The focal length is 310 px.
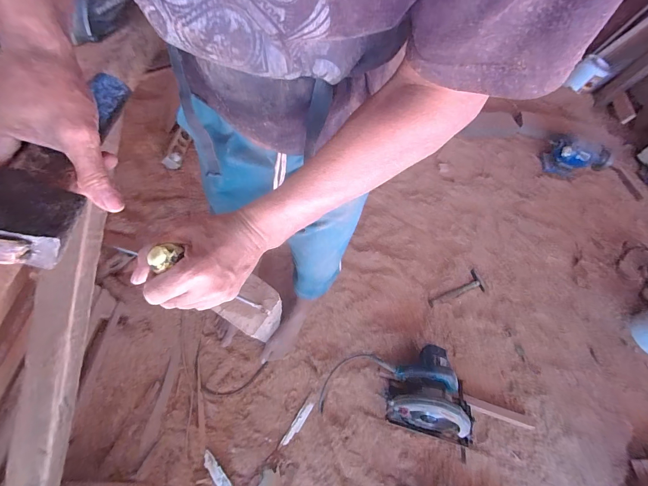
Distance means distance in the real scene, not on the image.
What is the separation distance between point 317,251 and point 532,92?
0.445 m

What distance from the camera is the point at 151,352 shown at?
2.862 ft

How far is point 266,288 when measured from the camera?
0.451 meters

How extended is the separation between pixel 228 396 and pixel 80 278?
1.877 feet

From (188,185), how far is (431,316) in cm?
98.9

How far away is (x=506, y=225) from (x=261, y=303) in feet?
3.889

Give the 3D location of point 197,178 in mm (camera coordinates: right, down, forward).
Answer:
(-481, -246, 1169)

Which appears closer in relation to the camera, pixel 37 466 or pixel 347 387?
pixel 37 466

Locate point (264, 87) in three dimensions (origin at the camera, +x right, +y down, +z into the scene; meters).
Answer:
(-0.064, -0.169, 0.334)

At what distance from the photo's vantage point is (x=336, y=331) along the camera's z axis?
3.300 feet

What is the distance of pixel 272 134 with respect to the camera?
41.5 centimetres

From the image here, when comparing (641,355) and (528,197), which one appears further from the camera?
(528,197)

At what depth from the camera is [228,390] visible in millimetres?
900

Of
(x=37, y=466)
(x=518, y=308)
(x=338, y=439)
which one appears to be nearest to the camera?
(x=37, y=466)

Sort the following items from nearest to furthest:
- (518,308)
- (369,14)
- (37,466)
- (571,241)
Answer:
(369,14) → (37,466) → (518,308) → (571,241)

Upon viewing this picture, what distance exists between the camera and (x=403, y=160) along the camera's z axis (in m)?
0.285

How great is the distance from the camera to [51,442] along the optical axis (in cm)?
47.4

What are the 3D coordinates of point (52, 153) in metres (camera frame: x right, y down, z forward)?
(-0.214, -0.071, 0.243)

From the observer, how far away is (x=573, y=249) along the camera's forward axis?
4.035 ft

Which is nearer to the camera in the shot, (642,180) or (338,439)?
(338,439)

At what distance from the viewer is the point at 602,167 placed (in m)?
1.343

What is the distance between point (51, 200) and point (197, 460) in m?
0.799

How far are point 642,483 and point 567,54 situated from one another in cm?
114.6
